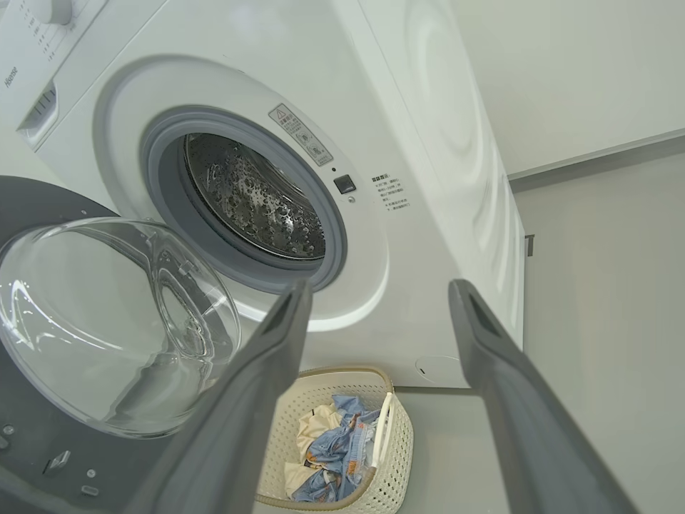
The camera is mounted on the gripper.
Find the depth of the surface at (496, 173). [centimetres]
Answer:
Around 68 cm
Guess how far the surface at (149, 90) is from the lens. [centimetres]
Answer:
Around 42 cm
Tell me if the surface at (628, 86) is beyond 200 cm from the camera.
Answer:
No
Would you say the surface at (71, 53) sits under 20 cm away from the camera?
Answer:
No
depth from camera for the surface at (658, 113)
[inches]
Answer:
Around 29 in
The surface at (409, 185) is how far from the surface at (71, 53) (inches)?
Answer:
Around 17 in
